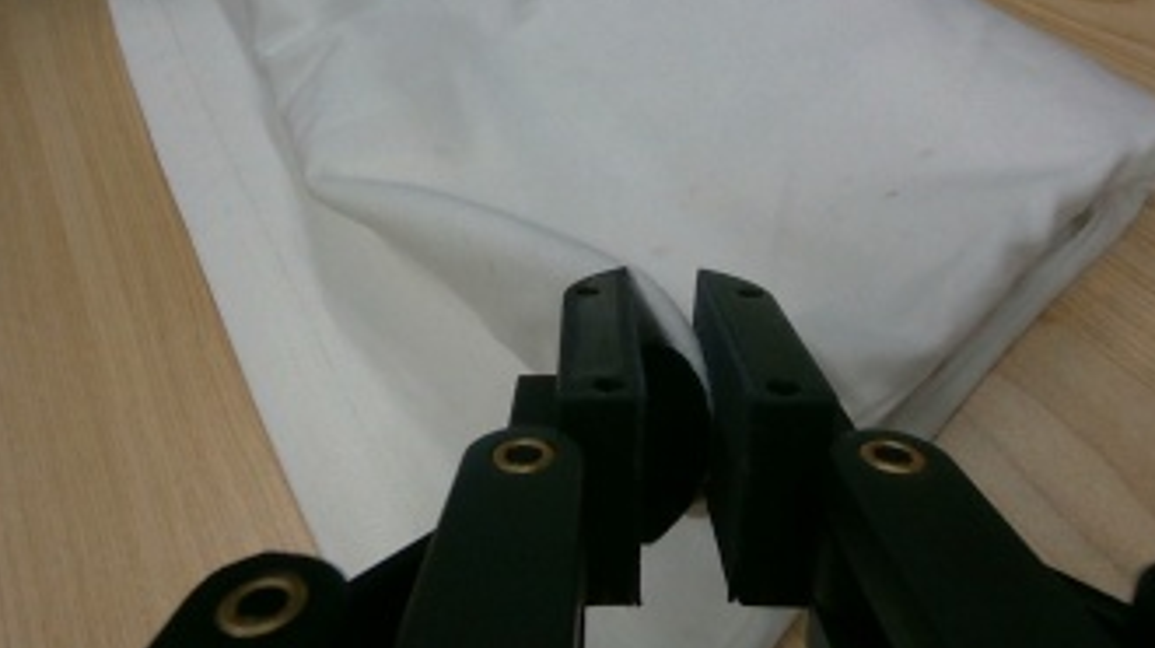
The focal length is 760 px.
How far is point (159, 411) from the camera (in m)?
0.18
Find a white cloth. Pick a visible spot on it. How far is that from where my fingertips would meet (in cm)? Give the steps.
Where the fingertips would meet: at (650, 327), depth ≈ 11.2 cm
White cloth: at (512, 78), depth ≈ 19.7 cm
Forward = object depth - fingertip depth = 19.7 - 11.2 = 8.5 cm
Right of the fingertips ≈ -2.9 cm
Down from the fingertips ≈ -5.9 cm
Distance = √(forward² + right² + down²) = √(8.5² + (-2.9)² + (-5.9)²) = 10.7 cm
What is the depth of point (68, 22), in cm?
29.1
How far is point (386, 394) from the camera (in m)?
0.17
